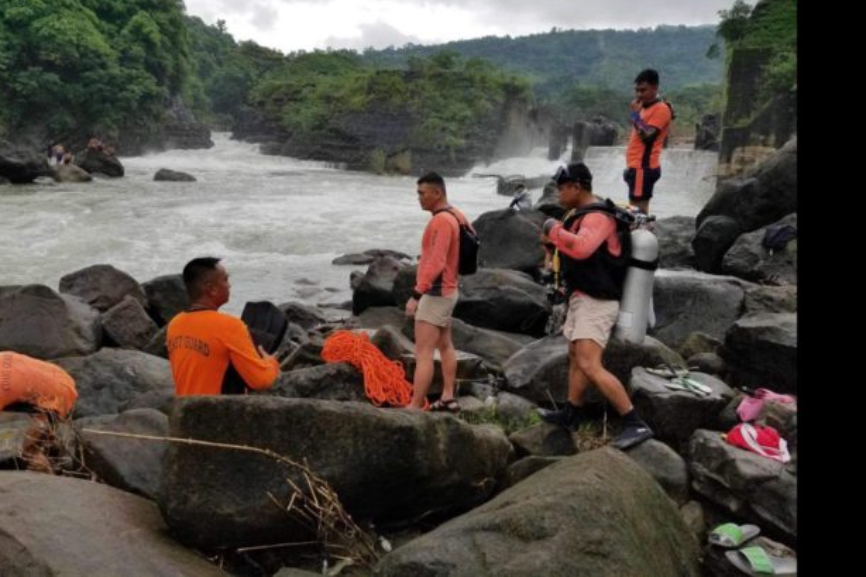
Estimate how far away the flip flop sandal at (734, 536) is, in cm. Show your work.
Endpoints: (709, 532), (757, 536)
Real size ≈ 24.7 cm
Apparent size = sqrt((757 - 709)^2 + (536 - 532)^2) = 48 px
Focal length ≈ 720 px
Depth = focal length * real size / apparent size = 720 * 24.7 / 48 = 370.5 cm
